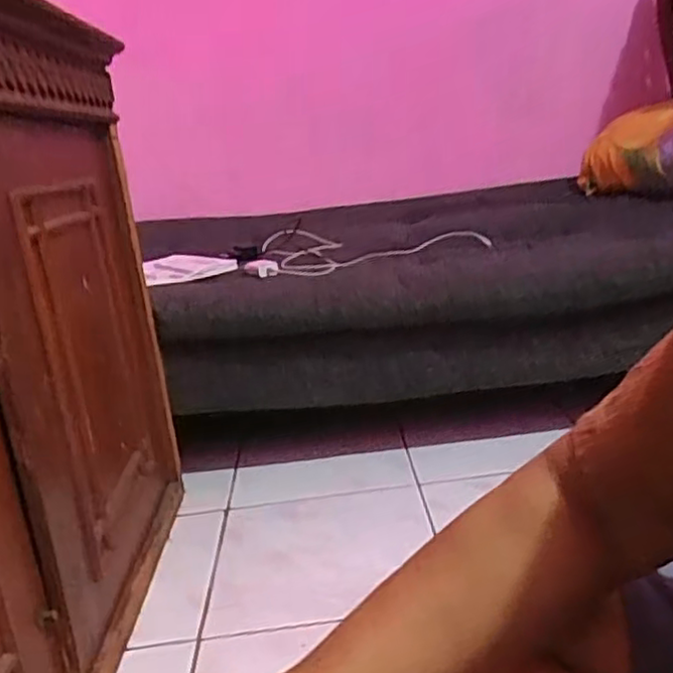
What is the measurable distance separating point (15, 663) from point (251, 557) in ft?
1.243

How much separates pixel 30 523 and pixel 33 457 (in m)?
0.061

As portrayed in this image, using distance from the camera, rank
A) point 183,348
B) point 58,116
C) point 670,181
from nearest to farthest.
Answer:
point 58,116, point 183,348, point 670,181

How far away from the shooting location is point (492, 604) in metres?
0.390

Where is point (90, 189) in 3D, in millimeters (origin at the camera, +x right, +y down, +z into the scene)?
(-308, -183, 878)

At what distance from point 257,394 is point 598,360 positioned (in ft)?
1.793

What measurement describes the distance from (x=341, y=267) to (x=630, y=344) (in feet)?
1.676

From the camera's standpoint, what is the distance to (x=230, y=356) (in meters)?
1.087

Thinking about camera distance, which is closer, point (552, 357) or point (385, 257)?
point (552, 357)

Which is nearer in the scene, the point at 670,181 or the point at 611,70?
the point at 670,181

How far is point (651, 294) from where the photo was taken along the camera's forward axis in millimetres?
1078

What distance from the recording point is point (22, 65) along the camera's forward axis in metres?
0.699

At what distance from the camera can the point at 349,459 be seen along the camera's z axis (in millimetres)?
1209

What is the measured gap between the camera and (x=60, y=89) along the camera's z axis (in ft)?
2.605

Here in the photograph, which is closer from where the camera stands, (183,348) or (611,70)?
(183,348)

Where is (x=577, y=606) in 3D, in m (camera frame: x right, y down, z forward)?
(0.143, 0.160, 0.416)

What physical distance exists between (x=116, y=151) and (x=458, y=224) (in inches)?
31.71

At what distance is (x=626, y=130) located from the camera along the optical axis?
175.7 cm

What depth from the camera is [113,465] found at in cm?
88.3

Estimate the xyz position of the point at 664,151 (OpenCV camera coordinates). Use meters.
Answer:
(0.765, -0.432, 1.638)

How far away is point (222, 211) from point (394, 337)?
93.5cm

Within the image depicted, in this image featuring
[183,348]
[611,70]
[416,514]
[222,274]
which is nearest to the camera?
[416,514]

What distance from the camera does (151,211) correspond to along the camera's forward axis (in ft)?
6.080
